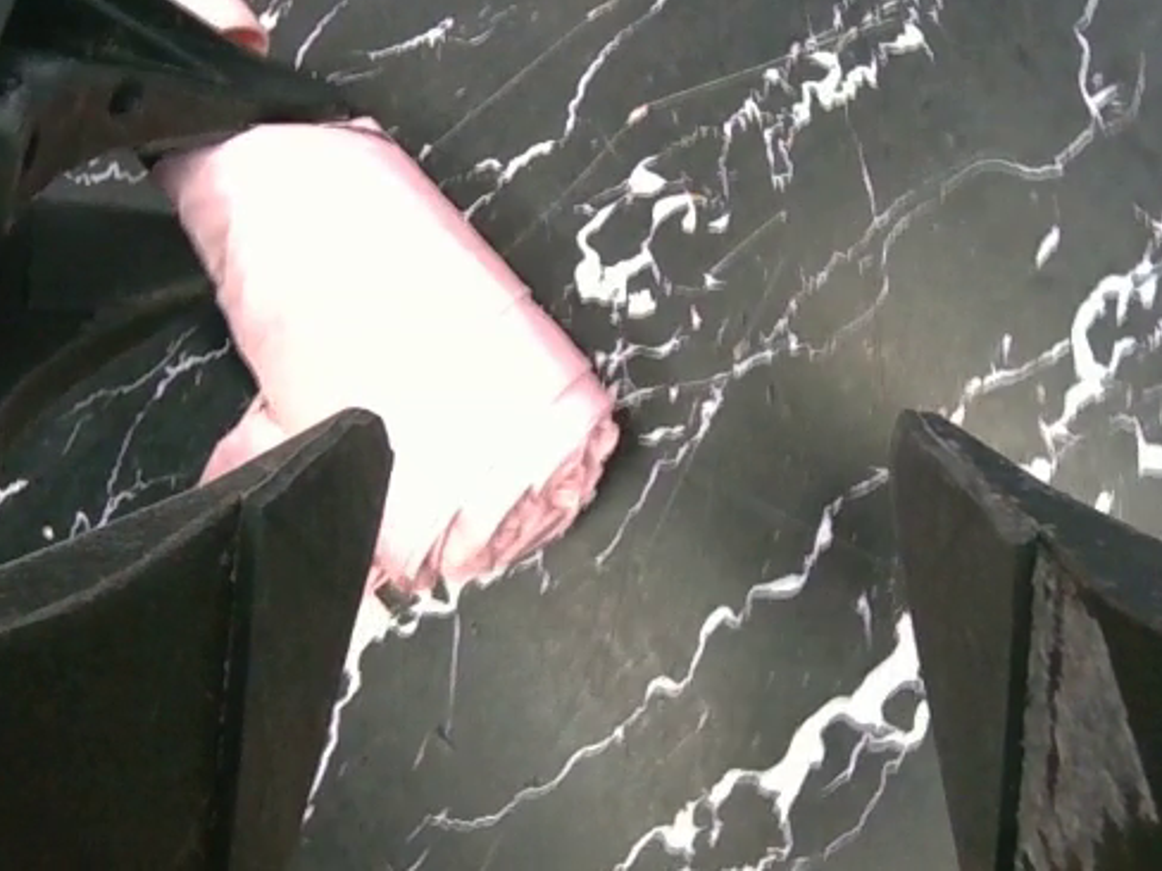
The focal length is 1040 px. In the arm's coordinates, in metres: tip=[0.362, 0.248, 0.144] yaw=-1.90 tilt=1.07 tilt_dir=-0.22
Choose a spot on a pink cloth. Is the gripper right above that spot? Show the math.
Pink cloth: pixel (386, 322)
Going straight down, the gripper lands at: (741, 463)
Offset right in the picture ~ -0.075 m
Offset up in the picture ~ 0.031 m
Picture right, in the arm's axes = (cos(yaw), sin(yaw)) = (cos(-1.90), sin(-1.90)) = (-0.323, -0.946)
Picture up, in the arm's axes = (-sin(yaw), cos(yaw)) = (0.946, -0.323)
Move = offset right * picture right + offset up * picture up = -0.075 * (-0.323, -0.946) + 0.031 * (0.946, -0.323) = (0.054, 0.061) m
Target = tip + move = (0.362, 0.248) + (0.054, 0.061) = (0.416, 0.309) m
Distance to move = sqrt(0.054**2 + 0.061**2) = 0.081 m
Lined up (within 0.02 m)? 0.081 >= 0.02, so no
